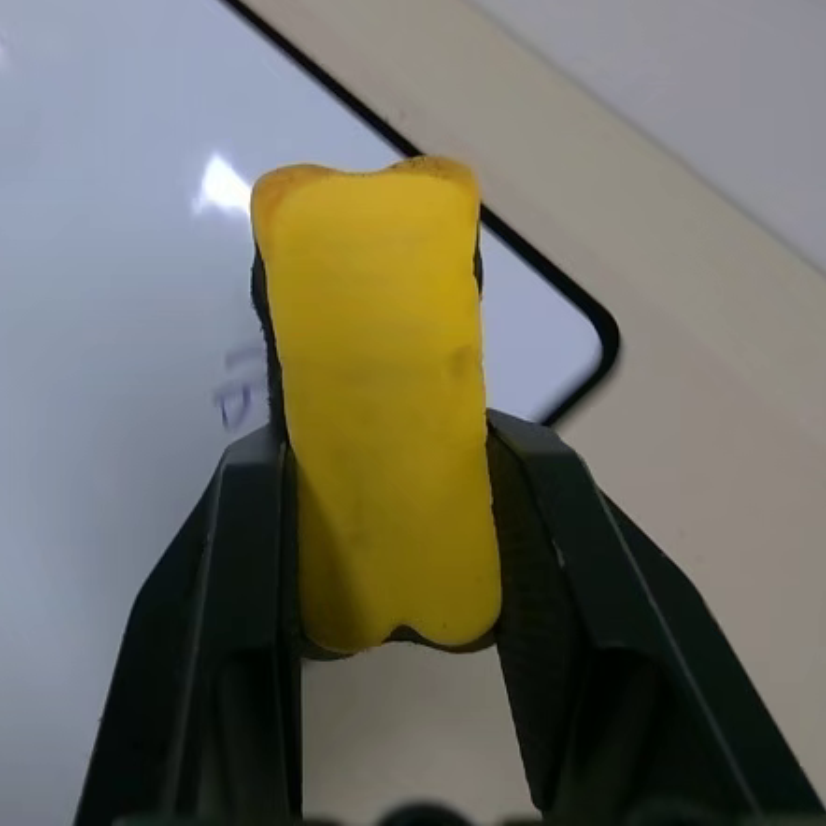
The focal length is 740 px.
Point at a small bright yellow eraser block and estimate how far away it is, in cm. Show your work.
Pixel: (369, 255)
Opposite edges: (364, 174), (390, 635)
Span in the image = √((390 - 364)² + (635 - 174)²) = 462 px
Real span ≈ 5.3 cm
Distance = focal length × real span / span in the image = 740 × 5.3 / 462 = 8.5 cm
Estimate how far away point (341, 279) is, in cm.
8.5
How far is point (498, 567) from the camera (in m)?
0.082
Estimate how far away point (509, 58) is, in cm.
24.3
